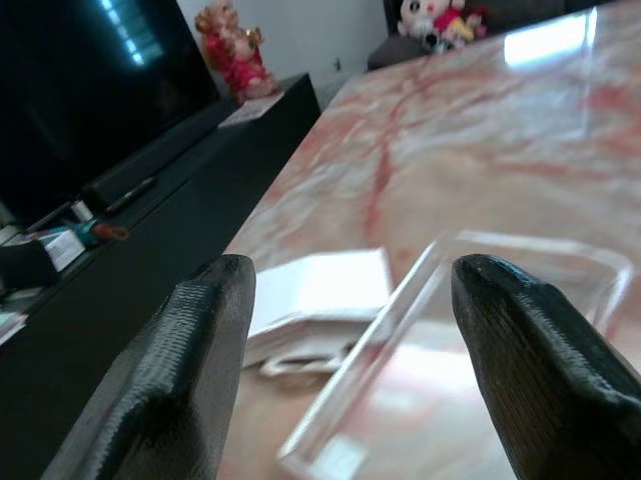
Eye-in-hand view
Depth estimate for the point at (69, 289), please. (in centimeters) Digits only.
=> 86.0
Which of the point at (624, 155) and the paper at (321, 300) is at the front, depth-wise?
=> paper at (321, 300)
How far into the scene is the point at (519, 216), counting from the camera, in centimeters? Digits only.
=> 29.7
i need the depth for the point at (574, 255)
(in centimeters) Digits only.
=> 24.8
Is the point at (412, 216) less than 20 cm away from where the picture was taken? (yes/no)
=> no
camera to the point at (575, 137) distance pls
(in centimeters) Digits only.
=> 36.1
